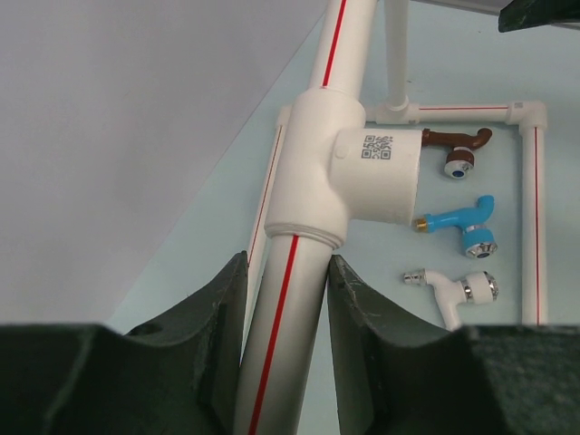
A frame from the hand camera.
Depth to the red-striped rail pipe at <290, 298>, please.
Options: 0.20 meters | 0.13 meters
Answer:
0.13 meters
Which one is farther, camera-wise: the spot at pixel <218, 261> or the spot at pixel <491, 420>?
Options: the spot at pixel <218, 261> | the spot at pixel <491, 420>
Answer:
the spot at pixel <218, 261>
How far does the camera sit from the spot at pixel <401, 75>?
Options: 0.12 meters | 0.24 meters | 0.48 meters
Answer:
0.48 meters
Judging by depth only, is the spot at pixel <496, 270> nearer to the viewer than the spot at pixel <181, 405>?
Options: No | Yes
Answer:
No
